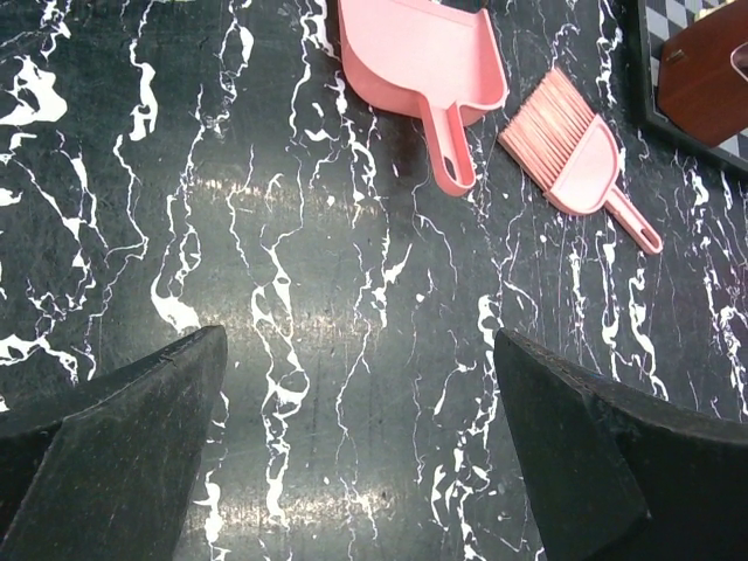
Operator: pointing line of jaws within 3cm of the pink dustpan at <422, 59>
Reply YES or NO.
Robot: NO.
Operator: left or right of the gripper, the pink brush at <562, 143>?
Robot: For alignment with the pink brush at <562, 143>, the direction of travel is right.
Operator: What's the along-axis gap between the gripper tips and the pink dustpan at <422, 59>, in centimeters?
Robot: The approach-axis offset between the TCP and the pink dustpan at <422, 59> is 29.4cm.
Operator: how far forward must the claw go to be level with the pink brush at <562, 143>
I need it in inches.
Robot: To be level with the pink brush at <562, 143>, the gripper must still advance 11.0in.
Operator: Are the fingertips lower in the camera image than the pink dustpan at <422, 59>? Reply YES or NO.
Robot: YES.
